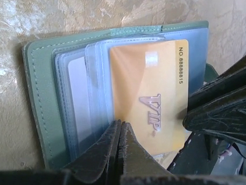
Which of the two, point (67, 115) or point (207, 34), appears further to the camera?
point (207, 34)

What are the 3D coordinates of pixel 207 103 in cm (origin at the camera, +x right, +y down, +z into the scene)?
(5.8, 0.7, 15.4)

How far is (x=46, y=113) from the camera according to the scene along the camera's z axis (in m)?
0.110

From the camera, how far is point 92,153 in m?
0.092

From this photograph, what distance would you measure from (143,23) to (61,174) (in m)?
0.152

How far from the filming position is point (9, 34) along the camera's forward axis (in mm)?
97

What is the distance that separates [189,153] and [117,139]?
212 mm

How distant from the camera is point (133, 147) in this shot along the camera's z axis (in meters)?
0.098

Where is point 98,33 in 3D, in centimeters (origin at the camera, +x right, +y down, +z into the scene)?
(-1.4, -3.4, 13.1)

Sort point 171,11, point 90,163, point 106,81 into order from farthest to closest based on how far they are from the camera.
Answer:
1. point 171,11
2. point 106,81
3. point 90,163

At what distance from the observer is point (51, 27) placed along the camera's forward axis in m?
0.111

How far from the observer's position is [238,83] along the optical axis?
0.523 ft

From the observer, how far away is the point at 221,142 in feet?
1.284

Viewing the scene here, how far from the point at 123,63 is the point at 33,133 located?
6.3 centimetres

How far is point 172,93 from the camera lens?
156 millimetres

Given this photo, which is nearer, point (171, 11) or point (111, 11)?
point (111, 11)

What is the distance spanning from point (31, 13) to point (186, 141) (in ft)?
0.795
